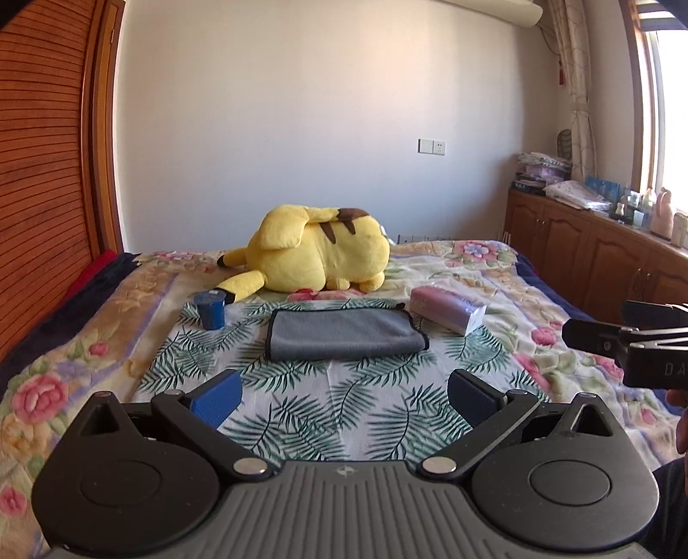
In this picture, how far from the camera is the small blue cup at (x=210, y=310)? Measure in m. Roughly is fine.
0.58 metres.

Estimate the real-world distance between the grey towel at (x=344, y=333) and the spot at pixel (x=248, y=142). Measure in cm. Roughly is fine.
139 centimetres.

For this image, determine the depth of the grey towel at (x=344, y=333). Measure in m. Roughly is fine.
0.59 metres.

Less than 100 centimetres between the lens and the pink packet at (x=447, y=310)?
Yes.

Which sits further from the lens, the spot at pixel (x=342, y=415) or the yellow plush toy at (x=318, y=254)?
The yellow plush toy at (x=318, y=254).

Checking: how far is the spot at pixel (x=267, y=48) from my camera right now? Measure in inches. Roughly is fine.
51 inches.

